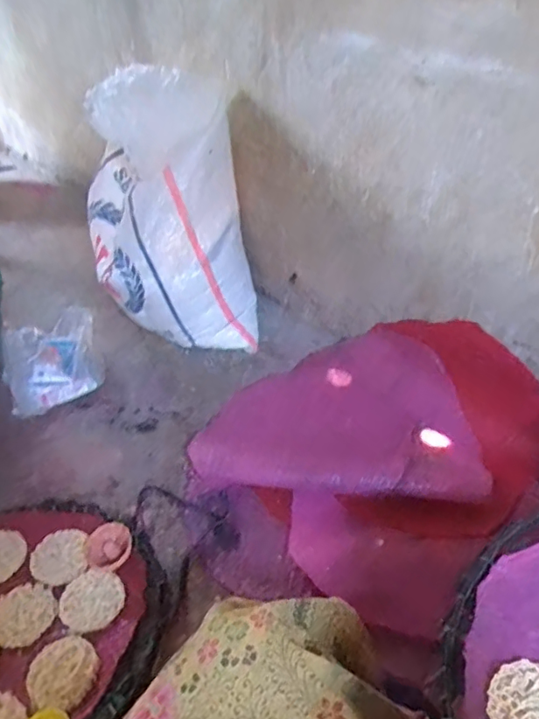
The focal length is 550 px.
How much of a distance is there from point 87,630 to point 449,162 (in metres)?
0.743

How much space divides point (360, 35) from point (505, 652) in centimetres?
72.5

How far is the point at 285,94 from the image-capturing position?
0.860 metres

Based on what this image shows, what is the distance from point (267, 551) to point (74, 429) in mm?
409

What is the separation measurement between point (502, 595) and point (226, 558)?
1.241 feet

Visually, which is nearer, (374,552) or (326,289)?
(374,552)

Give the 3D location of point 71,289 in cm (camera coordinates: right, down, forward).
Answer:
(-48.4, -17.2, 134.0)

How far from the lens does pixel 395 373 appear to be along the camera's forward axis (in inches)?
37.70

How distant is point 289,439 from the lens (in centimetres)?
84.6

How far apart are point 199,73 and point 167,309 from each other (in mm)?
404

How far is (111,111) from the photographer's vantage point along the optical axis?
35.62 inches

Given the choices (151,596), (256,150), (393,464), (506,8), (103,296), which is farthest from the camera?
(103,296)

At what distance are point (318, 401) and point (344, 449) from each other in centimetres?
12.5

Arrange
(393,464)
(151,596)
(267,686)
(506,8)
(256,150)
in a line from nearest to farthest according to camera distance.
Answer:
(267,686), (506,8), (151,596), (393,464), (256,150)

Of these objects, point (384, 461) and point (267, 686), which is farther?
point (384, 461)

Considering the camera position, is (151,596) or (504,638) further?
(151,596)

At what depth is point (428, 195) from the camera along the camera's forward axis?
765 mm

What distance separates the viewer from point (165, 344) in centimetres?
105.5

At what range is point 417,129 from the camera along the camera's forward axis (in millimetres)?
727

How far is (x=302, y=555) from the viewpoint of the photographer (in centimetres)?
72.1

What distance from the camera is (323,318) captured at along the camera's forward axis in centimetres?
106.9

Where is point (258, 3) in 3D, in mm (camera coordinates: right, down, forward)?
(-16, -523, 805)

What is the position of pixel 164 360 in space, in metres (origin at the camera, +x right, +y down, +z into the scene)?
(-0.200, 0.002, 1.039)
